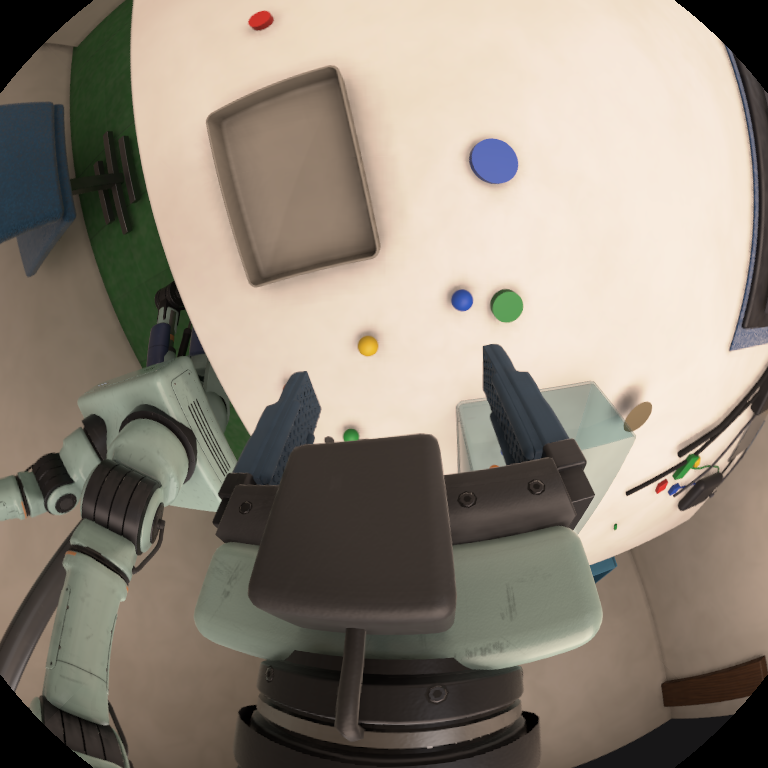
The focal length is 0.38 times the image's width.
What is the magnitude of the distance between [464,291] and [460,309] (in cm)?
2.1

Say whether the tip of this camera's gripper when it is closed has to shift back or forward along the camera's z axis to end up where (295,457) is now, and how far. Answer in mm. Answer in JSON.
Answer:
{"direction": "back", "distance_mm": 102}

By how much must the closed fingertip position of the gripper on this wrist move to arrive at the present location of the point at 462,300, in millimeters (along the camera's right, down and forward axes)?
(80, -90, 146)

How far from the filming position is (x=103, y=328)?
101.2 centimetres

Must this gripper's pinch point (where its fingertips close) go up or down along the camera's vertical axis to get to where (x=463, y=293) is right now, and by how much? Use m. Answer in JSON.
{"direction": "up", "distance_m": 0.098}

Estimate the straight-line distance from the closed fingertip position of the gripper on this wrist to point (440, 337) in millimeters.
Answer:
217

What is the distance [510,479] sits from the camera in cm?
6.5

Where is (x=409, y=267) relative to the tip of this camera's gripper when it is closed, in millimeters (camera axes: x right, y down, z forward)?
(22, -129, 151)

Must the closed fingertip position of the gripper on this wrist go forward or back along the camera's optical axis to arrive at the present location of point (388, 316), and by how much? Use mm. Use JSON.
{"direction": "forward", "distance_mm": 186}

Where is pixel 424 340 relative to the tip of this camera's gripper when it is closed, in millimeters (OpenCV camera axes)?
(44, -52, 203)

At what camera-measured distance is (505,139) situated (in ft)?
0.702

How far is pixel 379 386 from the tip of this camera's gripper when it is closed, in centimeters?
24.6

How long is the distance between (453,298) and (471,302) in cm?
2.1

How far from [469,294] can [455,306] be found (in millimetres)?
21

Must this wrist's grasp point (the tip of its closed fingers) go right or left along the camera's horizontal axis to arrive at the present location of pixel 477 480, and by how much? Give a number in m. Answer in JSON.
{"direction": "right", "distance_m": 0.017}

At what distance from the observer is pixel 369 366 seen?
38.6 cm

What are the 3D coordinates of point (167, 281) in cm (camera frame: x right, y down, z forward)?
(-99.7, -47.2, 101.8)

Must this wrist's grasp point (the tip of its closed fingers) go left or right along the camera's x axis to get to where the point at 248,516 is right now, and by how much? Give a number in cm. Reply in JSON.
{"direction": "left", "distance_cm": 4.5}

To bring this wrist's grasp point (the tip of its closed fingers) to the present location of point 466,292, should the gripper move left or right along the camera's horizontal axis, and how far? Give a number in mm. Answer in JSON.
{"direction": "right", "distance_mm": 85}

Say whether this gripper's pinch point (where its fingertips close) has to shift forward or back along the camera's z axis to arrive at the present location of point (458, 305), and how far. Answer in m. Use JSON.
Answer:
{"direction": "forward", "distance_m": 0.151}
